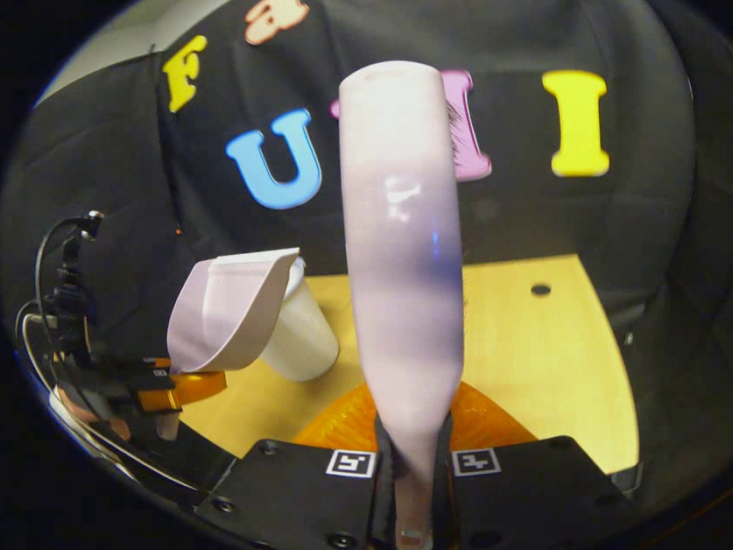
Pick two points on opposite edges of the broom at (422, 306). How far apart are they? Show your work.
Real size ~ 3.4 cm
Endpoints: (353, 312), (462, 304)
Size in pixels = sqrt((462 - 353)**2 + (312 - 304)**2) = 109 px
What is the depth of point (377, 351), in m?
0.08
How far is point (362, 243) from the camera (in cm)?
8.1
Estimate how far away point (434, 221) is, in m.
0.08
